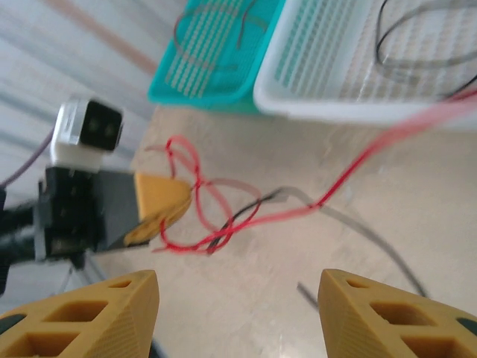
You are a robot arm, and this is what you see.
**how far left right up down to get on the white basket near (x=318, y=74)
In meters, please.**
right: 0.100 meters, up: 0.021 meters

**Would the white basket remain out ahead of the end effector after it moves 0.7 meters forward? (yes/no)**
no

